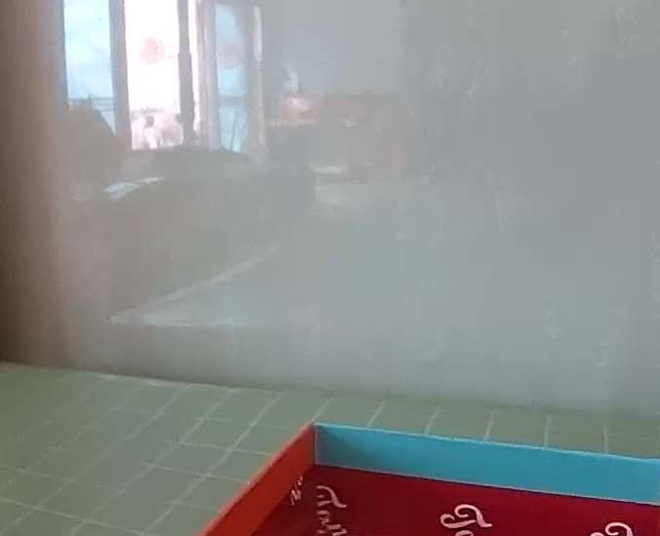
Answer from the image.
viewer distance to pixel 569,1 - 17.4 inches
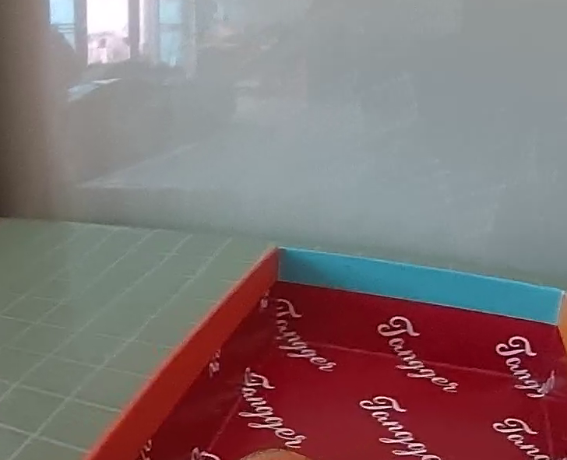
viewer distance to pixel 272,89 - 20.3 inches
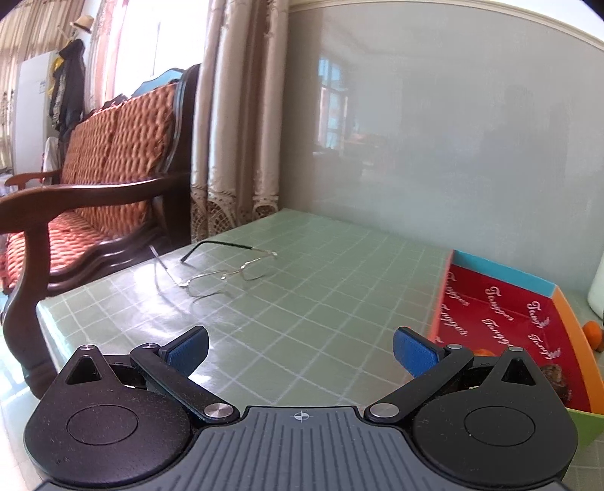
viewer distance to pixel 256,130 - 23.3 inches
